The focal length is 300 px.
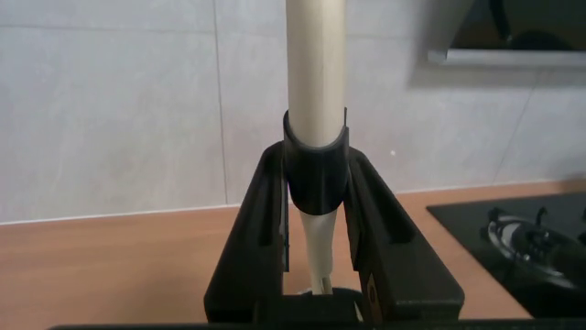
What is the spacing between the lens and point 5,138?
1.904ft

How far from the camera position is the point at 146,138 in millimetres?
644

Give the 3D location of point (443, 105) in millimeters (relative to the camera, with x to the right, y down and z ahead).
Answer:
(405, -168, 784)

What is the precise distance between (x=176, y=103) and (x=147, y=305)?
1.269 feet

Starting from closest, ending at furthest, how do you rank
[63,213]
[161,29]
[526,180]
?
[161,29] → [63,213] → [526,180]

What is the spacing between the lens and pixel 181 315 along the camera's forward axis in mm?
462

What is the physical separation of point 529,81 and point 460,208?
1.335 ft

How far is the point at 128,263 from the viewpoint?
21.38 inches

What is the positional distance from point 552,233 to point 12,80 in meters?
1.241

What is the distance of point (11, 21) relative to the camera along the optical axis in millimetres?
494

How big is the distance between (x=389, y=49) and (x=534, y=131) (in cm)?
62.3

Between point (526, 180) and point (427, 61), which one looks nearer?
point (427, 61)

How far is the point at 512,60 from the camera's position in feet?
1.977

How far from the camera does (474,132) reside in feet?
2.821

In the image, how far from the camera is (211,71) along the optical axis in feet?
1.990

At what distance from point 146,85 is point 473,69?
2.478ft

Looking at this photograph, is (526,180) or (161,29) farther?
(526,180)

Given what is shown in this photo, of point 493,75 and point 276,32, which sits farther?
point 493,75

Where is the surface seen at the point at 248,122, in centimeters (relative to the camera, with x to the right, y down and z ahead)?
(-9.8, -10.7, 67.8)

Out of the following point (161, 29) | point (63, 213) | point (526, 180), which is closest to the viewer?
point (161, 29)

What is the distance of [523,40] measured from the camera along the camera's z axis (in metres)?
0.646

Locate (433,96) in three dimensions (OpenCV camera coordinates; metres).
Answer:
(0.367, -0.187, 0.760)

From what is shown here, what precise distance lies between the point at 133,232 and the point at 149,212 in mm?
122
